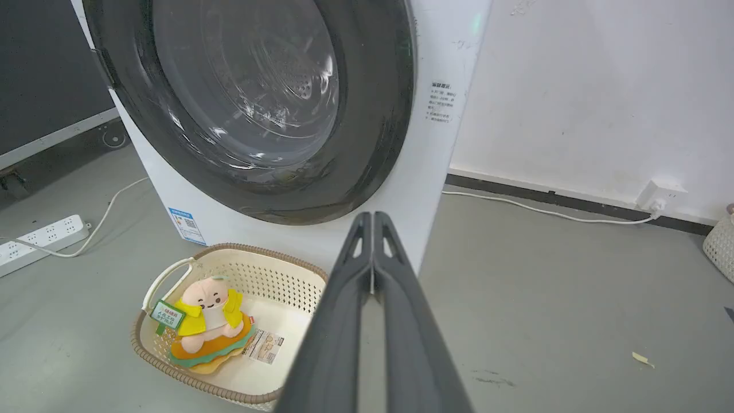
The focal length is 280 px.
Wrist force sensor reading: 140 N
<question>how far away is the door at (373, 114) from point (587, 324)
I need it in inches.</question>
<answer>27.6 inches</answer>
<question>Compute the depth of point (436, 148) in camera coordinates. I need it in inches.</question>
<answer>14.8 inches</answer>
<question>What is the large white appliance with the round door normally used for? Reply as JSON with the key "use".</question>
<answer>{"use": "washing clothes"}</answer>
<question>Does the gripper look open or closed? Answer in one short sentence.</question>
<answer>The gripper looks closed, with its fingertips together.</answer>
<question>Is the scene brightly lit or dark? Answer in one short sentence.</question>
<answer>The scene is brightly lit.</answer>
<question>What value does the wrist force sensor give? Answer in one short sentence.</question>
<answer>The wrist force sensor reads 140 N.</answer>
